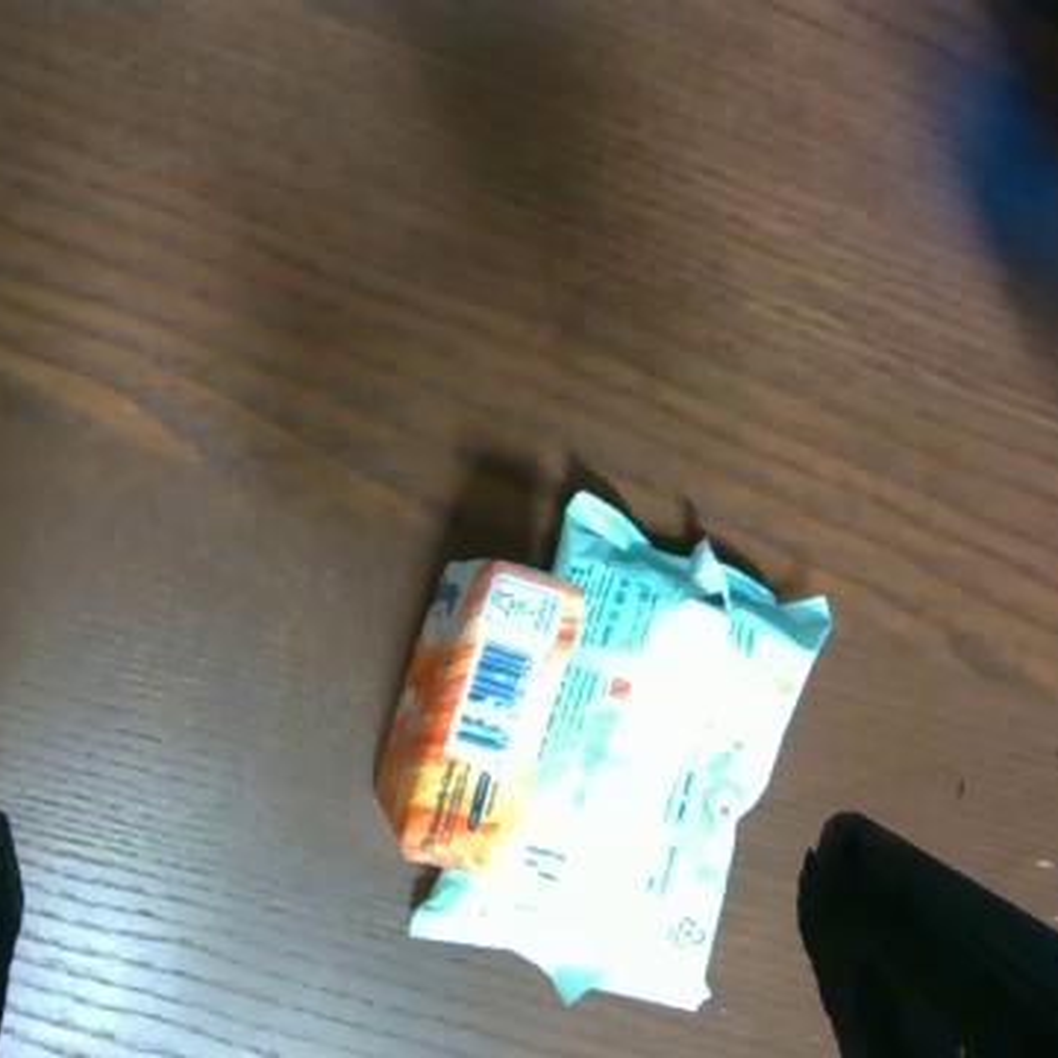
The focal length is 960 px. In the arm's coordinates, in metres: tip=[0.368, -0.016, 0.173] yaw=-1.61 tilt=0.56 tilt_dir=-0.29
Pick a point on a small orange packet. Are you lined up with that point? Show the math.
Small orange packet: pixel (498, 636)
Where the gripper would land: (302, 699)
Offset right in the image ~ 0.043 m
Offset up in the image ~ 0.020 m
Image right, in the arm's axes = (cos(yaw), sin(yaw)) = (cos(-1.61), sin(-1.61)) = (-0.039, -0.999)
Image up, in the arm's axes = (-sin(yaw), cos(yaw)) = (0.999, -0.039)
Move = offset right * image right + offset up * image up = 0.043 * (-0.039, -0.999) + 0.020 * (0.999, -0.039) = (0.018, -0.044) m
Goal = tip + move = (0.368, -0.016) + (0.018, -0.044) = (0.386, -0.060) m
Distance to move = sqrt(0.018**2 + (-0.044)**2) = 0.048 m
Lined up (within 0.02 m)? 0.048 >= 0.02, so no
